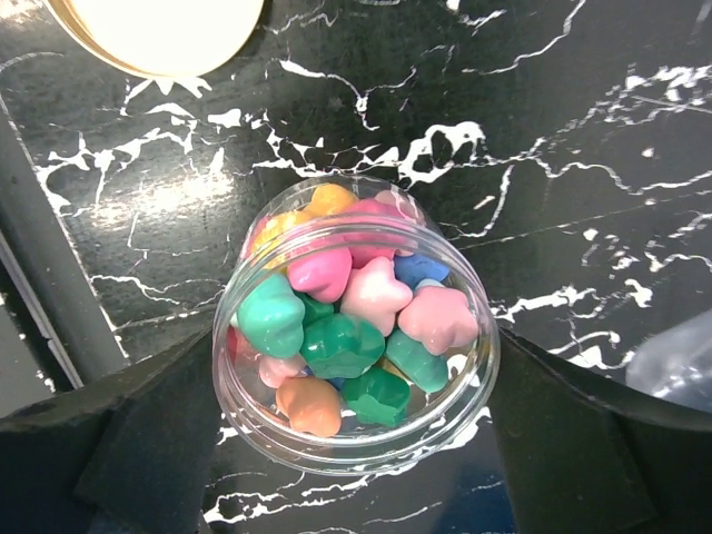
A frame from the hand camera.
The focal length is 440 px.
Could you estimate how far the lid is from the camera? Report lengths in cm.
17.9 cm
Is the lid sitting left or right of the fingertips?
Left
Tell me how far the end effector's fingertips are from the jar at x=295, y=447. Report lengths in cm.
4.5 cm
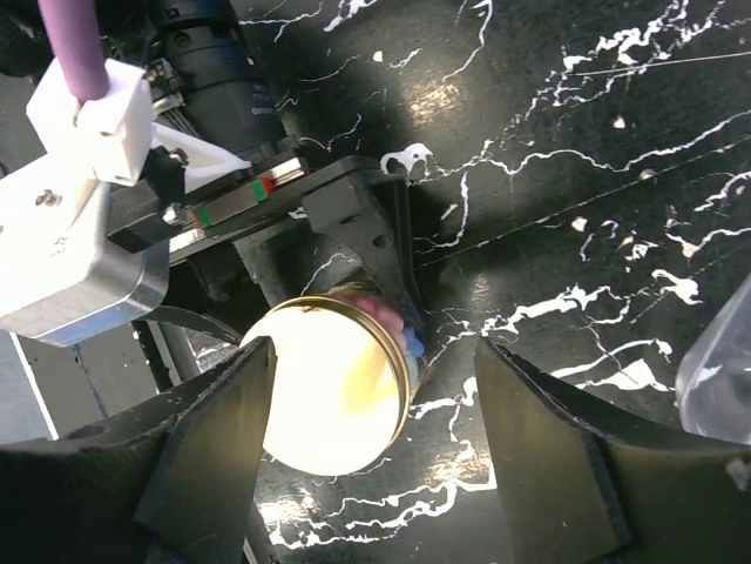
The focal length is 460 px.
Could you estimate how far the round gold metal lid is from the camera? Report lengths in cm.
20.3 cm
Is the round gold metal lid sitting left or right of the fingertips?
Left
